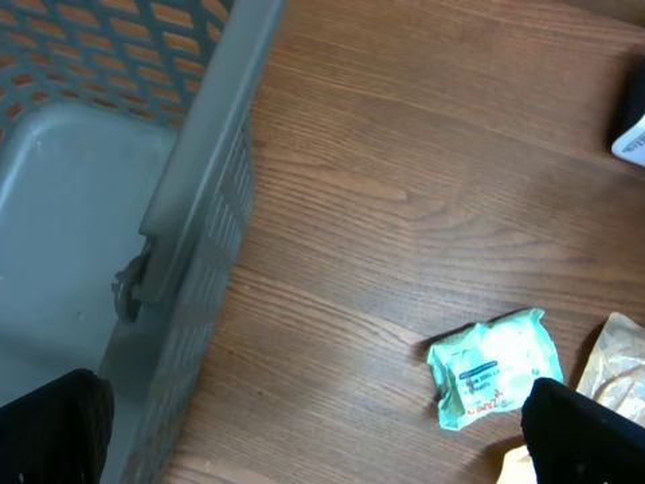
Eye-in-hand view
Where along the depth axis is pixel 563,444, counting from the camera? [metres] Pixel 563,444 sits about 0.082 metres away.
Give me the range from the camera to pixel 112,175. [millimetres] 394 millimetres, roughly.
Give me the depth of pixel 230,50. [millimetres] Estimated at 169 millimetres.
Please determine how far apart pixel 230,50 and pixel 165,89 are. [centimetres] I'd say 18.1 centimetres.
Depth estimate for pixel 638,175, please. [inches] 16.8 inches, roughly.
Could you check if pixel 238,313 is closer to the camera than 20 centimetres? No
